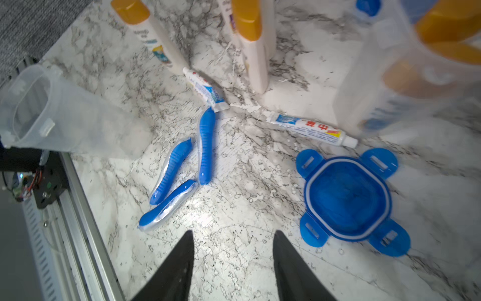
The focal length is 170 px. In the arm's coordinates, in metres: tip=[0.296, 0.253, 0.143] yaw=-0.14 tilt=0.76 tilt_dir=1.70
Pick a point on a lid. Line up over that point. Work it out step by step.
Lid: at (244, 22)
Spot straight below the gripper: (260, 215)
Error right in the image ≈ 0.004 m
Error up in the image ≈ 0.157 m
Image right, in the arm's axes = (cos(yaw), sin(yaw)) = (cos(-0.14), sin(-0.14)) = (0.990, -0.140)
Image up, in the arm's axes = (-sin(yaw), cos(yaw)) = (0.140, 0.990)
Move = error right × image right + error up × image up = 0.004 × (0.990, -0.140) + 0.157 × (0.140, 0.990) = (0.026, 0.155) m
Target = tip + move = (0.296, 0.253) + (0.026, 0.155) = (0.322, 0.408) m
Distance to move = √(0.026² + 0.155²) = 0.157 m
Lined up before moving (within 0.02 m)? 0.157 ≥ 0.02, so no
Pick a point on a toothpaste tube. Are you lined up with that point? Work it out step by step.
Toothpaste tube: at (311, 129)
Spot straight below the gripper: (260, 215)
Error right in the image ≈ 0.068 m
Error up in the image ≈ 0.098 m
Image right, in the arm's axes = (cos(yaw), sin(yaw)) = (cos(-0.14), sin(-0.14)) = (0.990, -0.140)
Image up, in the arm's axes = (-sin(yaw), cos(yaw)) = (0.140, 0.990)
Move = error right × image right + error up × image up = 0.068 × (0.990, -0.140) + 0.098 × (0.140, 0.990) = (0.081, 0.088) m
Target = tip + move = (0.296, 0.253) + (0.081, 0.088) = (0.377, 0.341) m
Distance to move = √(0.081² + 0.088²) = 0.120 m
Lined up (within 0.02 m)? 0.120 ≥ 0.02, so no
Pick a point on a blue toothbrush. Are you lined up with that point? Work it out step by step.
Blue toothbrush: at (179, 153)
Spot straight below the gripper: (260, 215)
Error right in the image ≈ -0.117 m
Error up in the image ≈ 0.079 m
Image right, in the arm's axes = (cos(yaw), sin(yaw)) = (cos(-0.14), sin(-0.14)) = (0.990, -0.140)
Image up, in the arm's axes = (-sin(yaw), cos(yaw)) = (0.140, 0.990)
Move = error right × image right + error up × image up = -0.117 × (0.990, -0.140) + 0.079 × (0.140, 0.990) = (-0.105, 0.095) m
Target = tip + move = (0.296, 0.253) + (-0.105, 0.095) = (0.191, 0.348) m
Distance to move = √((-0.105)² + 0.095²) = 0.142 m
Lined up (within 0.02 m)? 0.142 ≥ 0.02, so no
